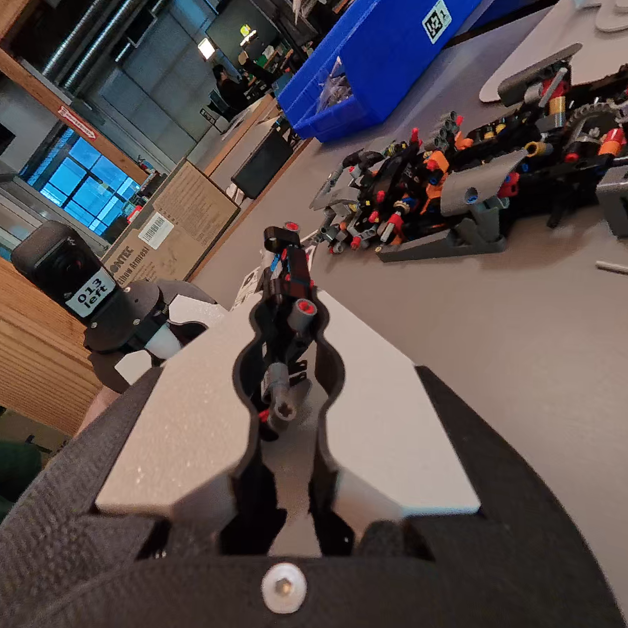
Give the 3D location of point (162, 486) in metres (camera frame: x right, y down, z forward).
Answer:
(-0.027, 0.030, 0.063)

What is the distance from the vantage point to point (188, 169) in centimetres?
72.1

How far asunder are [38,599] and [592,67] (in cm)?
38.2

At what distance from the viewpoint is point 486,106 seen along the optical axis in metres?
0.35

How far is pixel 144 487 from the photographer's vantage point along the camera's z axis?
0.06m

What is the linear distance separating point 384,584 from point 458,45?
603 mm

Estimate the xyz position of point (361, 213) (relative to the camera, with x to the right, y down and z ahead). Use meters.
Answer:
(0.038, -0.085, 0.332)

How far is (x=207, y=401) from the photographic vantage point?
0.08 metres

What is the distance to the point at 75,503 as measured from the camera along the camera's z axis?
59 millimetres

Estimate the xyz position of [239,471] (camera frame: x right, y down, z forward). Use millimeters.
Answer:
(-14, 29, 67)

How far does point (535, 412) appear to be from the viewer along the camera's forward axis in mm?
165

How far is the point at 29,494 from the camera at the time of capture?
0.06m

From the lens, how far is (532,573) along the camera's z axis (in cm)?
5.6

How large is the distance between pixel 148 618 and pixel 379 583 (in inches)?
1.17

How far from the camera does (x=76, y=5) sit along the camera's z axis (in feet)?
14.31
